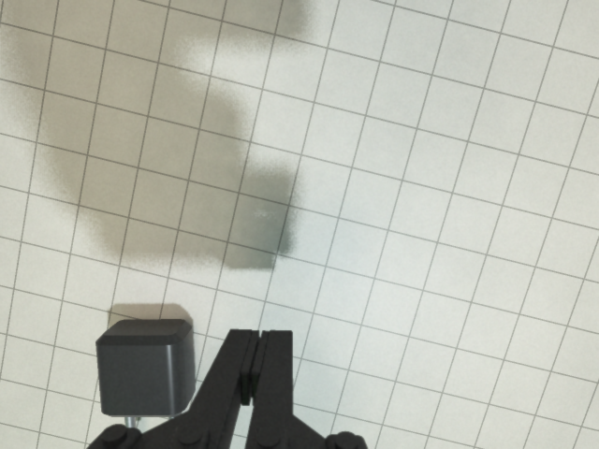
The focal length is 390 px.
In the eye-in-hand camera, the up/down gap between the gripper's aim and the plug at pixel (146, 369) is 2.6 centimetres down.
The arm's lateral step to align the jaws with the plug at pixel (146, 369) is 4.9 centimetres left.
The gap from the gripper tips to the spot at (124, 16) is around 14.1 centimetres.
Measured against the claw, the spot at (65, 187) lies left.
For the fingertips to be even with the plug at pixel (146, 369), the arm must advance 2.4 centimetres.
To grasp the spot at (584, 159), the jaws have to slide right.
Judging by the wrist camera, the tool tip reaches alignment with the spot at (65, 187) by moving up.
